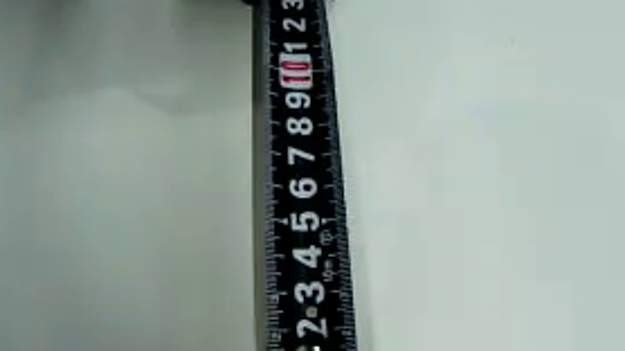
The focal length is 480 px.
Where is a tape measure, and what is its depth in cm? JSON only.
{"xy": [311, 338], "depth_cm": 11.6}
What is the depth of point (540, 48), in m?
0.165
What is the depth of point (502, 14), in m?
0.172
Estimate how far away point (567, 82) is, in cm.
15.9
